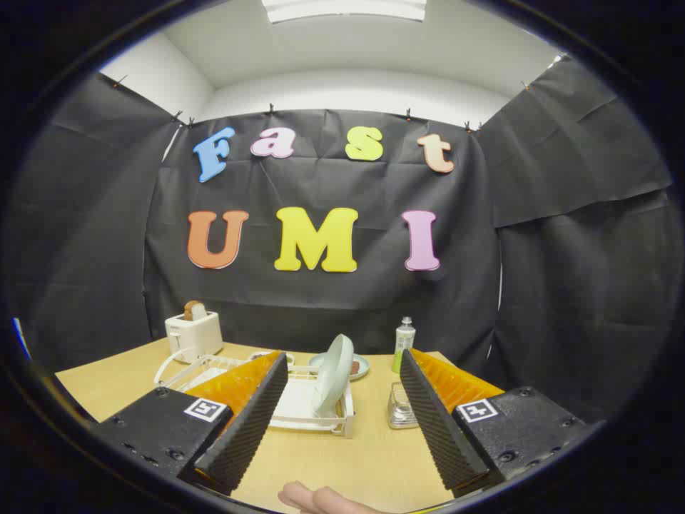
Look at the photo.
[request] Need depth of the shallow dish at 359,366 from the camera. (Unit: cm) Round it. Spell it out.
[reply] Sixty-six centimetres
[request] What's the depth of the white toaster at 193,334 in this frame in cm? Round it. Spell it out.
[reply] Fifty-five centimetres
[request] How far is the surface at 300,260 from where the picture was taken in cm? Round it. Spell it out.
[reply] Ninety-four centimetres
